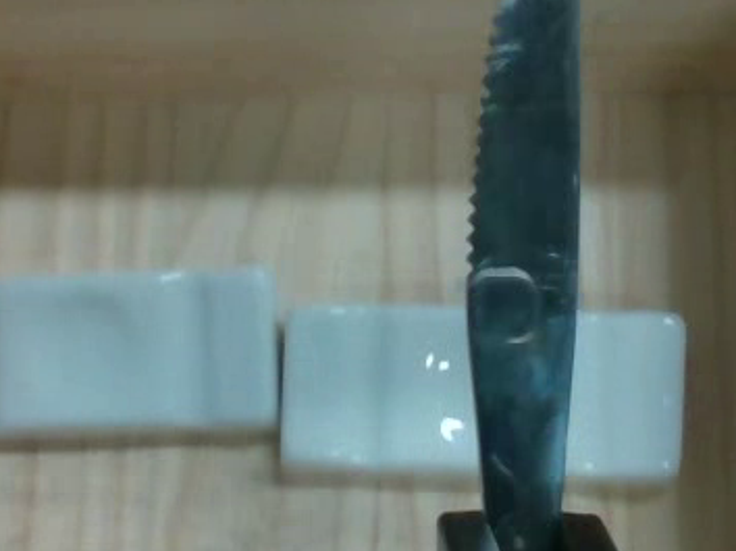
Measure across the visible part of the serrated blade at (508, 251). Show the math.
Actual size ≈ 1.4 cm
Edge pixels: (471, 250), (577, 253)
Apparent size = √((577 − 471)² + (253 − 250)²) = 106 px
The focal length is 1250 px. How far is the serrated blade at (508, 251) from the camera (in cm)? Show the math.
Distance = focal length × actual size ÷ apparent size = 1250 × 1.4 ÷ 106 = 16.5 cm
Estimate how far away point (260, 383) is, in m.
0.35
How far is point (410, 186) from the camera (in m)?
0.38
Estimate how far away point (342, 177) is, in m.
0.38
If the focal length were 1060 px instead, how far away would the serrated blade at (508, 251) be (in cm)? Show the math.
Distance = focal length × actual size ÷ apparent size = 1060 × 1.4 ÷ 106 = 14.0 cm
